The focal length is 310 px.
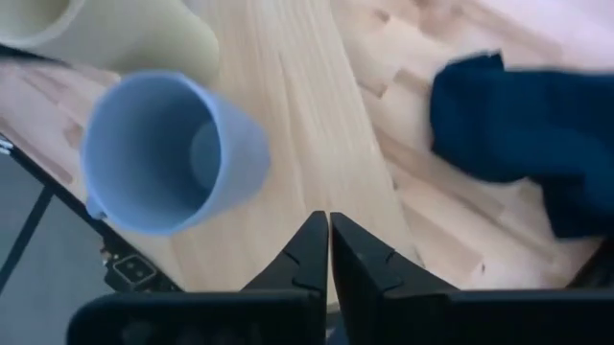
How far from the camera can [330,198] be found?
24.2cm

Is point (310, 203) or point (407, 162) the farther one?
point (407, 162)

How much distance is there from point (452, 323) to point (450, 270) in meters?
0.365

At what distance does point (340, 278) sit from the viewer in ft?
0.307

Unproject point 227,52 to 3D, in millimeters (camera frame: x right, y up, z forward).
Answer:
(-65, 100, 261)

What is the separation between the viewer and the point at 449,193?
35.8 centimetres

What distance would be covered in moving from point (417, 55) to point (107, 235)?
1.605 ft

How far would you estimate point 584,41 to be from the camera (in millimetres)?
325

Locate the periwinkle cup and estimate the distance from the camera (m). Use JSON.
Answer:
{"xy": [164, 152], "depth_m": 0.226}

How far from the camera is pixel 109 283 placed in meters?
0.405

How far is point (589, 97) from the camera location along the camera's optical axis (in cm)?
30.8

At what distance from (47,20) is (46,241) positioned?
5.936 feet

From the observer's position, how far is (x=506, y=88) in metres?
0.314

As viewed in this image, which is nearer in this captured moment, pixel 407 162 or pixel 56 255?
pixel 407 162

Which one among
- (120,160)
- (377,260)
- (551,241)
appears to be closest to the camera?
(377,260)

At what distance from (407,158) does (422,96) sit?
0.074 meters

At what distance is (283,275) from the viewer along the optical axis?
0.064 m

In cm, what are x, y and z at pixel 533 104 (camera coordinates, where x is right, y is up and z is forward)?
(23.1, 6.8, 31.3)
